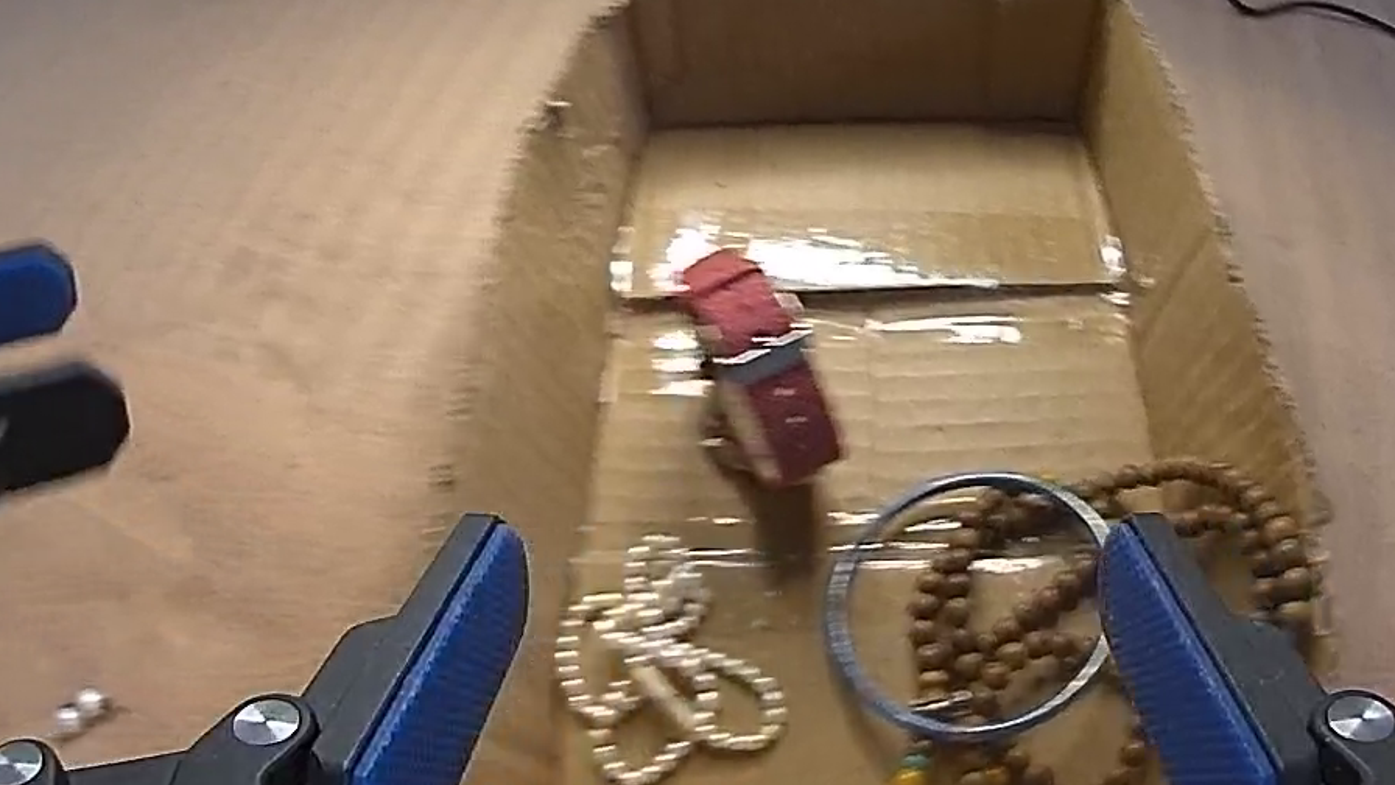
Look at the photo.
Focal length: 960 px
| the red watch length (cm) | 5.7 |
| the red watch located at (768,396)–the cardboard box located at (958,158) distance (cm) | 14.0 |
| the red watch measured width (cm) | 2.3 |
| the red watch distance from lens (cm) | 20.9 |
